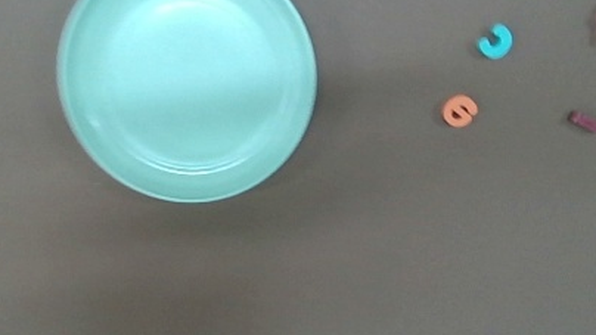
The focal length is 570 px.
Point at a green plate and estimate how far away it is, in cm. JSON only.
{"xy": [186, 68], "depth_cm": 45.8}
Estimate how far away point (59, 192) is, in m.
0.501
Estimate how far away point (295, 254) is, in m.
0.515
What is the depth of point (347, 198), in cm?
49.6
